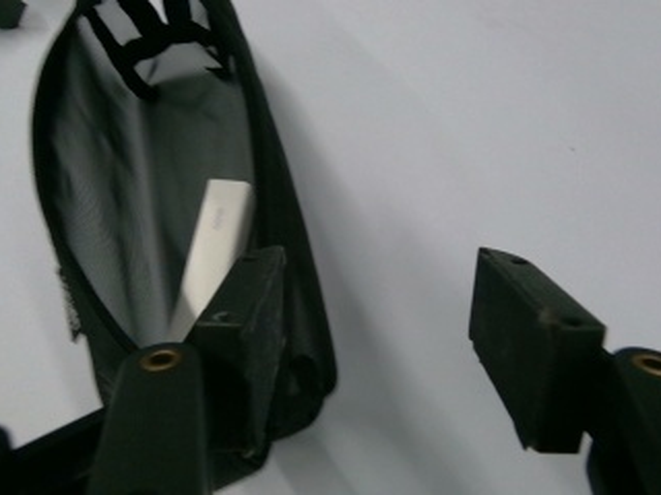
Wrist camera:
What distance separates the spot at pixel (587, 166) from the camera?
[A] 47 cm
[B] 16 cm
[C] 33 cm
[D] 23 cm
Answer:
D
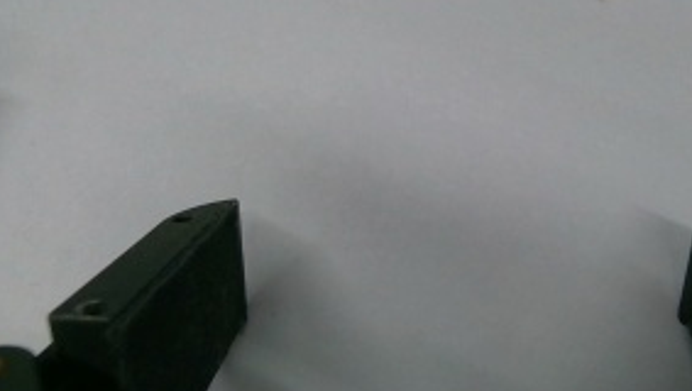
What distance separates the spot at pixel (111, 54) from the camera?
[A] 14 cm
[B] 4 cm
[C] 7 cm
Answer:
A
